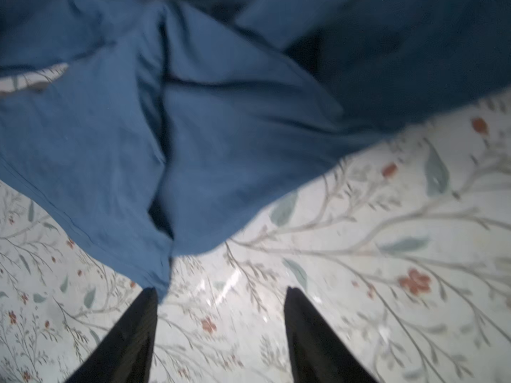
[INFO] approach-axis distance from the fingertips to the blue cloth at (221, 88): 81 millimeters
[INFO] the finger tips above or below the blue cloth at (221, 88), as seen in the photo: below
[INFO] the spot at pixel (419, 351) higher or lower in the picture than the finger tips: lower
